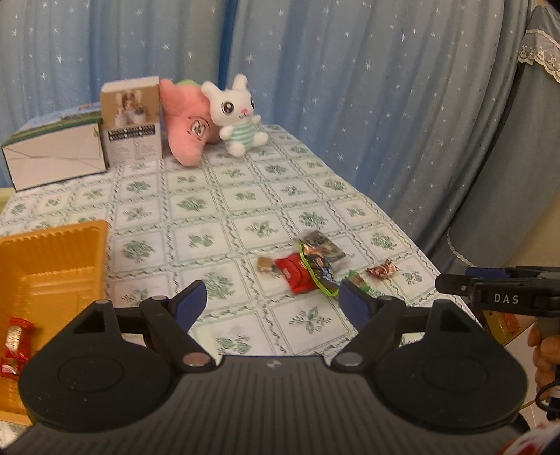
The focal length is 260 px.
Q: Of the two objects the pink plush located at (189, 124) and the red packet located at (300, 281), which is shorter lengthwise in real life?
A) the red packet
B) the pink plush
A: A
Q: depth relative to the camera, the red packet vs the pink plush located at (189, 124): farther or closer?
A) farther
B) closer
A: B
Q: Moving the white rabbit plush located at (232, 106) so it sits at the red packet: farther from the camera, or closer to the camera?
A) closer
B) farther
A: A
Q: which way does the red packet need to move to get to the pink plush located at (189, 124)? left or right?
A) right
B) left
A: B
